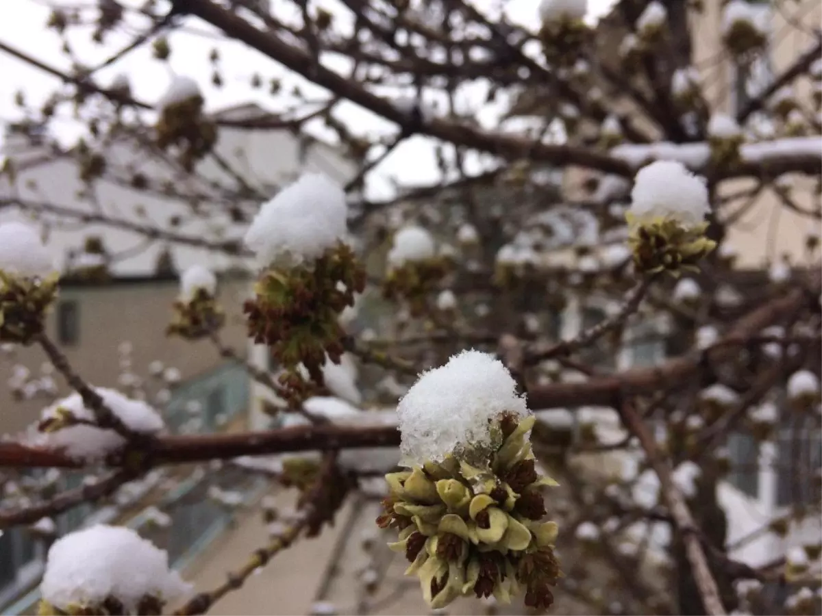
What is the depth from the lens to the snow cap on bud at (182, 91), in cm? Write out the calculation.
Edge pixels: (157, 104), (201, 91)
Actual span across the view ≈ 2.3 cm
Apparent span = √((201 - 157)² + (104 - 91)²) = 46 px
Focal length ≈ 630 px
Distance from the camera = focal length · actual span / apparent span = 630 · 2.3 / 46 = 31.5 cm
